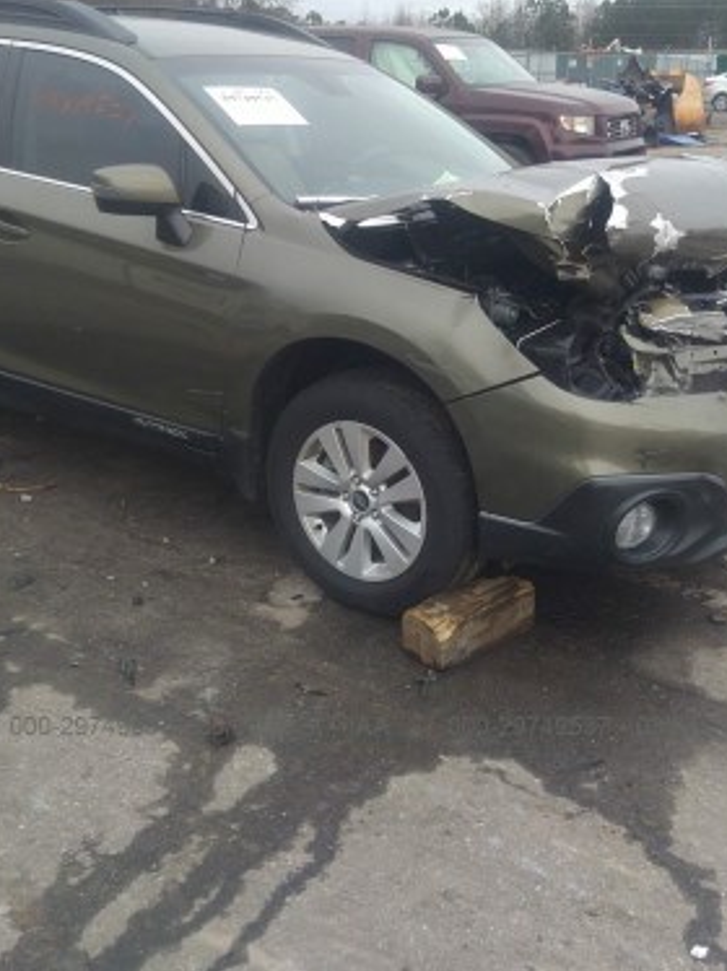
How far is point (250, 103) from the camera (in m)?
4.422
